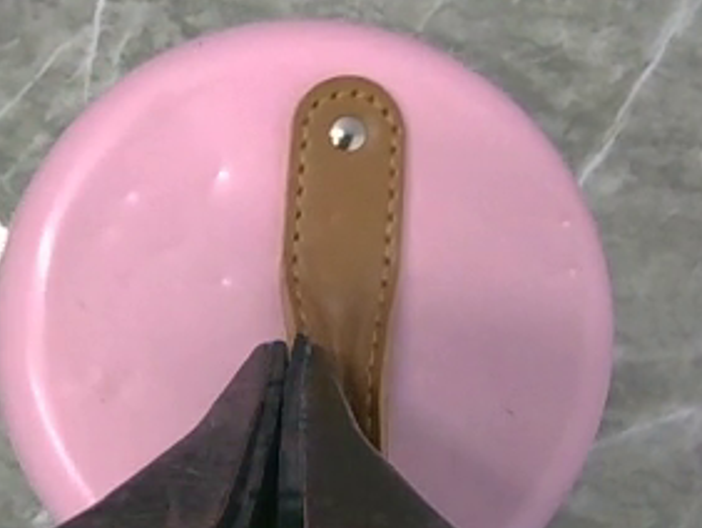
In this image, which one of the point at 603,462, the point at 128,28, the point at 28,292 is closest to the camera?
the point at 28,292

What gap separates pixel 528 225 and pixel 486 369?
25 millimetres

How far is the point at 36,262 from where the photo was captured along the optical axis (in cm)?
15.4

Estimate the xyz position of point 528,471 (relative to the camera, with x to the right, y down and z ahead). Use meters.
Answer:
(0.030, 0.035, 0.165)

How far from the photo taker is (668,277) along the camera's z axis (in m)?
0.35

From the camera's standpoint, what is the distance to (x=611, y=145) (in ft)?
1.15

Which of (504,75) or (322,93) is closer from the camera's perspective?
(322,93)

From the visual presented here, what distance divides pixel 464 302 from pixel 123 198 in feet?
0.19

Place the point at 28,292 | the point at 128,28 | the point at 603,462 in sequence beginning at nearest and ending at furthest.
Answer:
1. the point at 28,292
2. the point at 128,28
3. the point at 603,462

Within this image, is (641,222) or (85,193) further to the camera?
(641,222)

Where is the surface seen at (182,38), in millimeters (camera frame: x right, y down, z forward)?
(-56, -75, 321)

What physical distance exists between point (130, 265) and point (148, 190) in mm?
12

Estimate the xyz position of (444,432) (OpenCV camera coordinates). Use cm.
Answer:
(1.5, 2.7, 16.2)

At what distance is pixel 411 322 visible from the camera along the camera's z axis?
0.527 ft

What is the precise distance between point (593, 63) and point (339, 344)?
23.0 centimetres

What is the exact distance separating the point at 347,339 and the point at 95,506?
0.248ft

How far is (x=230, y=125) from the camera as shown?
16.0 cm

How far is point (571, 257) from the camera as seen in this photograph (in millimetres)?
167

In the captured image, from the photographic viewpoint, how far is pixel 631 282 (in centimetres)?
34.9

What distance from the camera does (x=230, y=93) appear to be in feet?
0.53

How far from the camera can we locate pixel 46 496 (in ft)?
0.51

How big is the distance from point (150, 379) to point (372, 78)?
61mm
